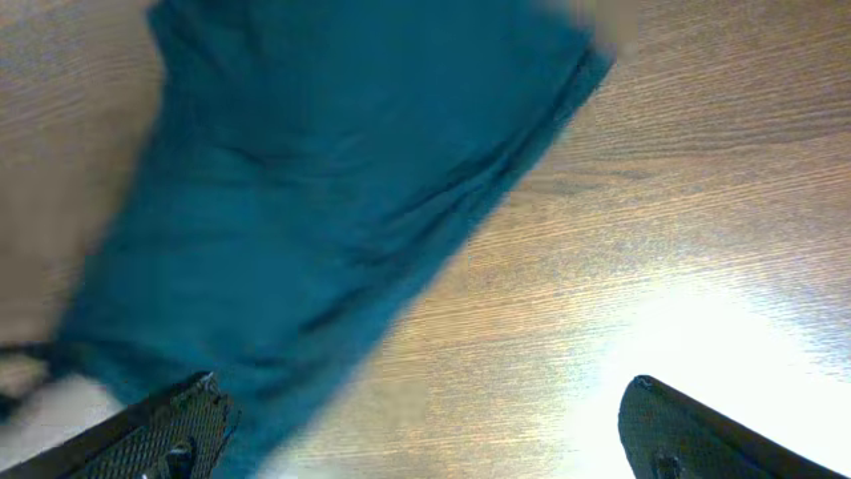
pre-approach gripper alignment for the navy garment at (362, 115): left: 2.0 inches / up: 0.6 inches
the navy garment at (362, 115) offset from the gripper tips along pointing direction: 11.4 inches
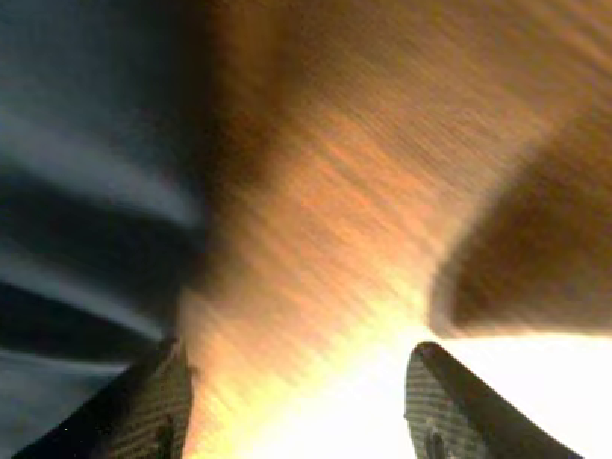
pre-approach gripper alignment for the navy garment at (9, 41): left: 2.5 inches / up: 2.2 inches
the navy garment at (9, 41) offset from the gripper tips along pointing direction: 1.6 inches
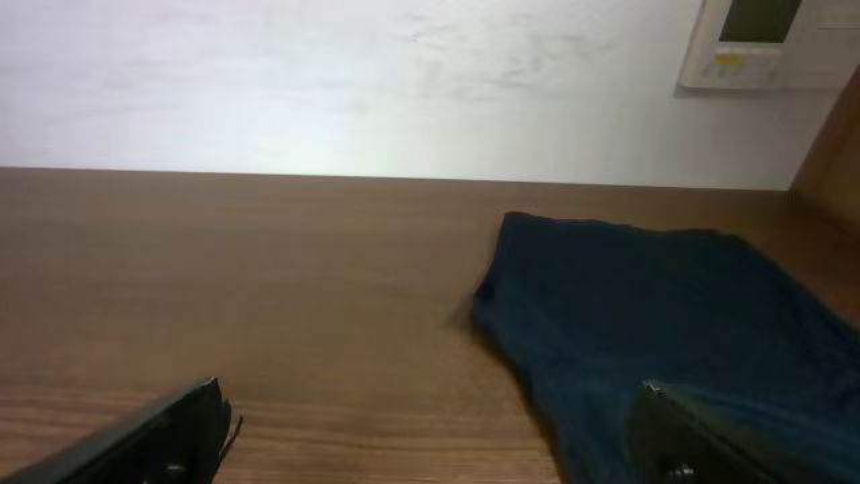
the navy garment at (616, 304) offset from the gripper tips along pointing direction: 10.3 inches
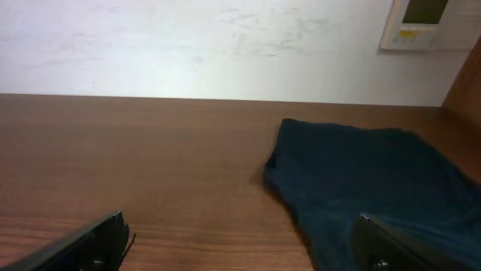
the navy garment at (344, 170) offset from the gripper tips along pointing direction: 10.3 inches
